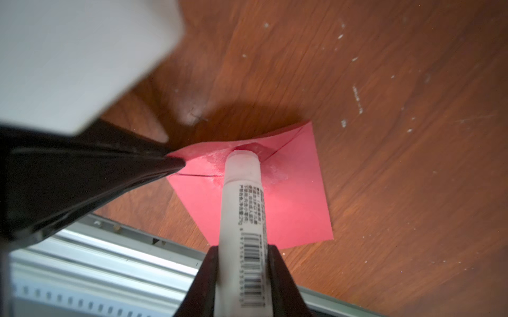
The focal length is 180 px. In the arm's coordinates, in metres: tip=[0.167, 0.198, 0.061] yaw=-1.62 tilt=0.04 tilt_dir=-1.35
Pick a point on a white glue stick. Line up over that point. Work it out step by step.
White glue stick: pixel (242, 285)
Where the gripper would land: (244, 192)
Error right in the picture ≈ -0.003 m
Error up in the picture ≈ 0.016 m, ignoring height (the point only appears below the landing spot because of the viewpoint)
Picture right, in the arm's axes = (cos(yaw), sin(yaw)) = (cos(-1.62), sin(-1.62)) = (-0.049, -0.999)
Picture up, in the arm's axes = (-sin(yaw), cos(yaw)) = (0.999, -0.049)
Move = error right · picture right + error up · picture up = -0.003 · (-0.049, -0.999) + 0.016 · (0.999, -0.049) = (0.016, 0.002) m
New position = tip + move = (0.167, 0.198) + (0.016, 0.002) = (0.183, 0.200) m
Length of the move = √(0.016² + 0.002²) = 0.016 m
Lined up before the move (within 0.02 m)? 0.016 < 0.02, so yes
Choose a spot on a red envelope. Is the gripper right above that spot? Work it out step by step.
Red envelope: pixel (299, 225)
Where the gripper would land: (244, 192)
Error right in the picture ≈ 0.049 m
Error up in the picture ≈ -0.035 m
Picture right, in the arm's axes = (cos(yaw), sin(yaw)) = (cos(-1.62), sin(-1.62)) = (-0.049, -0.999)
Picture up, in the arm's axes = (-sin(yaw), cos(yaw)) = (0.999, -0.049)
Move = error right · picture right + error up · picture up = 0.049 · (-0.049, -0.999) + (-0.035) · (0.999, -0.049) = (-0.037, -0.047) m
New position = tip + move = (0.167, 0.198) + (-0.037, -0.047) = (0.130, 0.151) m
Length of the move = √((-0.037)² + (-0.047)²) = 0.060 m
Lined up (within 0.02 m)? 0.060 ≥ 0.02, so no
